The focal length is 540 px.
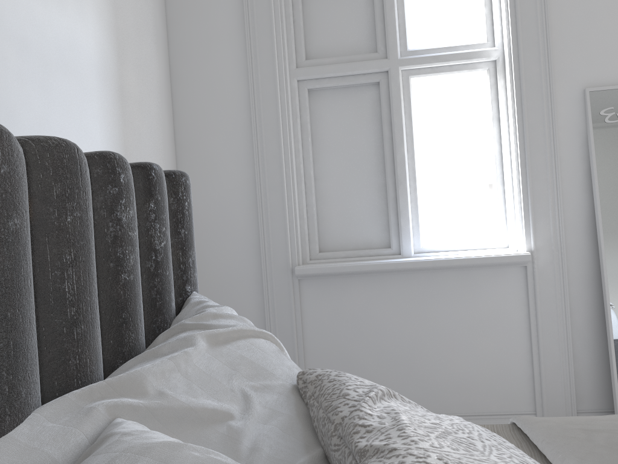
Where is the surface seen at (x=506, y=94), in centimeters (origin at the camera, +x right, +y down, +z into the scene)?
(95, -65, 257)

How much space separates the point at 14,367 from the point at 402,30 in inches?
96.5

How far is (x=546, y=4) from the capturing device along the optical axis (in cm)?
246

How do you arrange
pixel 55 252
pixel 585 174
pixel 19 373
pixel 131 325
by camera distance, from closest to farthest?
pixel 19 373
pixel 55 252
pixel 131 325
pixel 585 174

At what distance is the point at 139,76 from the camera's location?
2317 mm

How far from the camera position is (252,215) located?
265 centimetres

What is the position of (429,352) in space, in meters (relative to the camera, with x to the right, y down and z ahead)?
(0.58, 0.58, 2.56)

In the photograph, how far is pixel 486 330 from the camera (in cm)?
253

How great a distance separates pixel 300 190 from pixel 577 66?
141 cm

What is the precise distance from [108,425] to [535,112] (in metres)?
2.33

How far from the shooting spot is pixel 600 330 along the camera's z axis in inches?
97.2

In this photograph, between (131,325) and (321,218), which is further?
(321,218)

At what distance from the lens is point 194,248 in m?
1.34

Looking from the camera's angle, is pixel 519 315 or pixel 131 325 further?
pixel 519 315

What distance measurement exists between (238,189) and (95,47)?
37.2 inches

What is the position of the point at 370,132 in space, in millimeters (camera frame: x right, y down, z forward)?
(316, -500, 2730)

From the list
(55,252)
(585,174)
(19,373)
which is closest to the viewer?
(19,373)

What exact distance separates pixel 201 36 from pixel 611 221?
2.12 meters

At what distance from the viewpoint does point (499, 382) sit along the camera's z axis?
2524 mm

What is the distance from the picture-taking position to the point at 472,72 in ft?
8.61

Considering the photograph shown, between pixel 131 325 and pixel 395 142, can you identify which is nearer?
pixel 131 325

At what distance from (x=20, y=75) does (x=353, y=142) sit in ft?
5.29

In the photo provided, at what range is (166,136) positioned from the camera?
259 centimetres
